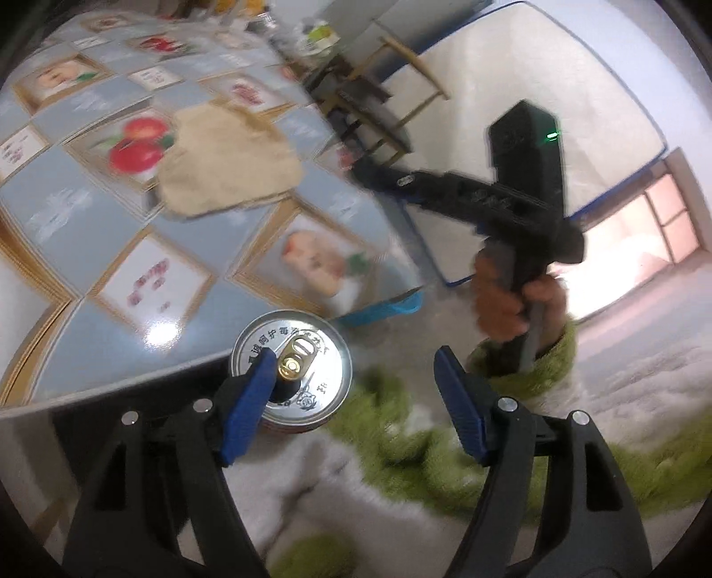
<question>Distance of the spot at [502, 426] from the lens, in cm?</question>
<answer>Maybe 6.7 centimeters.</answer>
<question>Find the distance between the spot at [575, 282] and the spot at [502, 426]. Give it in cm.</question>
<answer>Roughly 246.3 centimeters in a straight line.</answer>
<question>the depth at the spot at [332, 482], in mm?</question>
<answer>It's 155 millimeters away.</answer>
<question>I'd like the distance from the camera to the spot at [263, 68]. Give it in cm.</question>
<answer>Its depth is about 37.7 centimeters.</answer>
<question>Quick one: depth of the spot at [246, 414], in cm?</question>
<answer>Depth: 7.6 centimeters.</answer>
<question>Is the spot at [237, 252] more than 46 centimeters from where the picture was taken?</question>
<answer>Nope.</answer>
